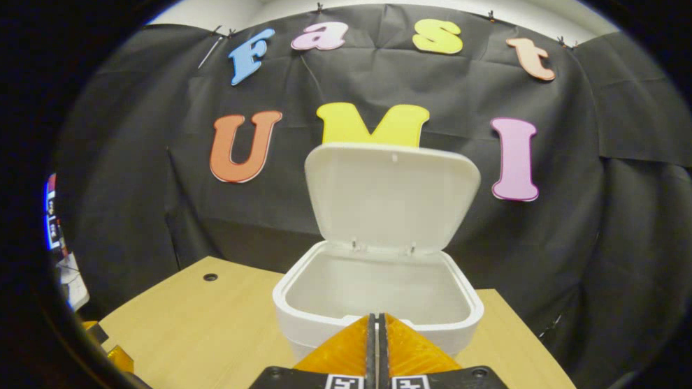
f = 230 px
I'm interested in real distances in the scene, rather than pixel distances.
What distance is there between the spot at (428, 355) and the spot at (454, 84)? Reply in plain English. A string stretched from the spot at (428, 355) to the spot at (454, 84) would measure 80.4 centimeters.
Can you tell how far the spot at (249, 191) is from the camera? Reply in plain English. The spot at (249, 191) has a depth from the camera of 74.4 centimeters.
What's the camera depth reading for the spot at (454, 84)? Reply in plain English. By my estimate, the spot at (454, 84) is 60.2 centimeters from the camera.
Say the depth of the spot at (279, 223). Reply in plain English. The spot at (279, 223) lies at roughly 72.2 centimeters from the camera.
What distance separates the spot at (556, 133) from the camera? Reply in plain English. The spot at (556, 133) is at a depth of 47.5 centimeters.
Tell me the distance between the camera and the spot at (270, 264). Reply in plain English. The estimated depth of the spot at (270, 264) from the camera is 75.4 centimeters.
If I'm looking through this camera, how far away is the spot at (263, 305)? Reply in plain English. The estimated depth of the spot at (263, 305) from the camera is 53.2 centimeters.
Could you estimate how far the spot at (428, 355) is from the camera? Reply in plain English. The depth of the spot at (428, 355) is 7.8 centimeters.
